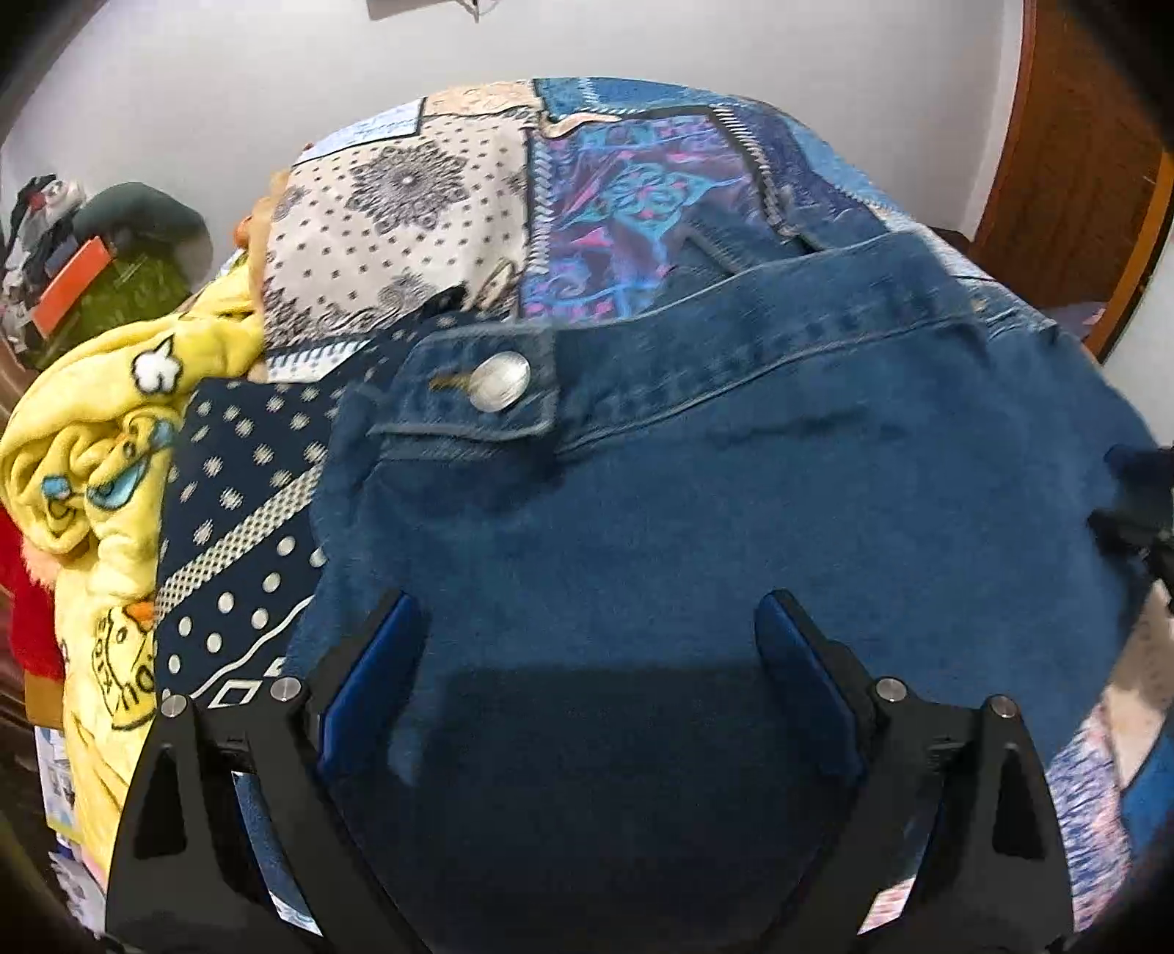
47 mm of clearance, enough for the metal button seen at x=499, y=379?
Yep
